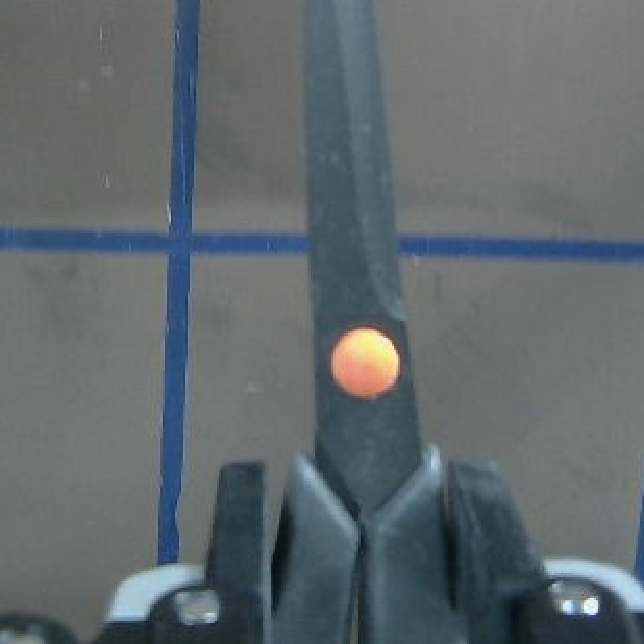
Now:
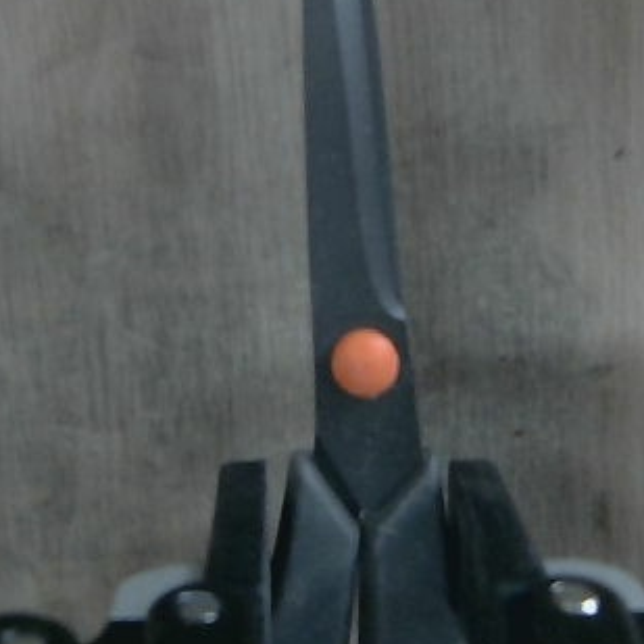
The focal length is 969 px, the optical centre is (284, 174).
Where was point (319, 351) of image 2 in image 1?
moved
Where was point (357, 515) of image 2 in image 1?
moved
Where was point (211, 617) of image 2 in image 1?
on the gripper
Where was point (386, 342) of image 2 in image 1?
moved
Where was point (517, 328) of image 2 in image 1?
out of view
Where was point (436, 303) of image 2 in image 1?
out of view
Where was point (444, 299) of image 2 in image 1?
out of view
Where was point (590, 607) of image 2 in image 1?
on the gripper
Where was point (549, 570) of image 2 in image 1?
on the gripper
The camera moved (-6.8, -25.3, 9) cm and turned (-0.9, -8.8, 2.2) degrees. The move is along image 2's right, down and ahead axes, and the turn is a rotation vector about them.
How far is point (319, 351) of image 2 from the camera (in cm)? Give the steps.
Match in image 1: it moved, so can't triangulate
Depth ≈ 14.6 cm
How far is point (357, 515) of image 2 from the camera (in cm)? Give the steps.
Match in image 1: it moved, so can't triangulate
Depth ≈ 14.6 cm
